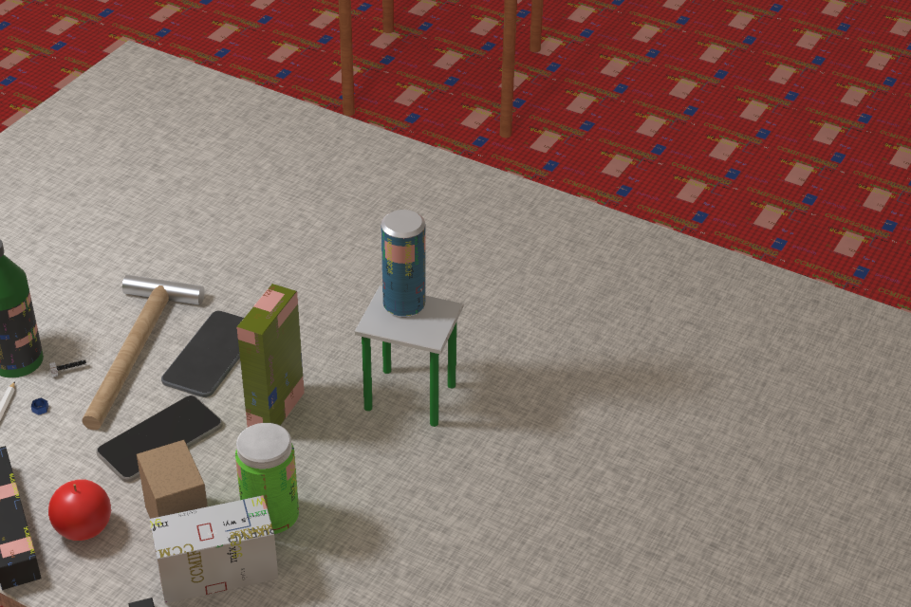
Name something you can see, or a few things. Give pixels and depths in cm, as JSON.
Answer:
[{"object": "phone", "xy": [206, 357], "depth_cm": 213.0}, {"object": "hammer", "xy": [138, 337], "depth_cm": 213.5}]

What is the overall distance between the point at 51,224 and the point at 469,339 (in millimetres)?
655

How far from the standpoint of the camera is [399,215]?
1.93m

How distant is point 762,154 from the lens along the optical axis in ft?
12.19

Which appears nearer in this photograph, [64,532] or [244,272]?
[64,532]

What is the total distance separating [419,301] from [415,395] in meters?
0.16

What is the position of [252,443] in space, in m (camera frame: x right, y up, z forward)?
(-0.232, -0.161, 1.845)

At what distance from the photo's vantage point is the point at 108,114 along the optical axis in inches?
101.01

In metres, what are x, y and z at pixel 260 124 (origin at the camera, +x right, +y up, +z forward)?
(-0.309, 0.284, 2.549)

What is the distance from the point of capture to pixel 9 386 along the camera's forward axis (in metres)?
2.08

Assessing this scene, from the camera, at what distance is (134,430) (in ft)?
6.65

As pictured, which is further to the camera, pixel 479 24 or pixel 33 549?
pixel 479 24

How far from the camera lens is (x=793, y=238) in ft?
11.42

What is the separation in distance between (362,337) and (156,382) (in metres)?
0.31

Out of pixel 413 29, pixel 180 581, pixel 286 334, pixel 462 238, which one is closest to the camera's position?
pixel 180 581

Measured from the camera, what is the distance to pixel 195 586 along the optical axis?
1827 millimetres

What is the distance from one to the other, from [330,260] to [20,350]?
458 millimetres

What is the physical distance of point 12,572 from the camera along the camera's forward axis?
72.10 inches
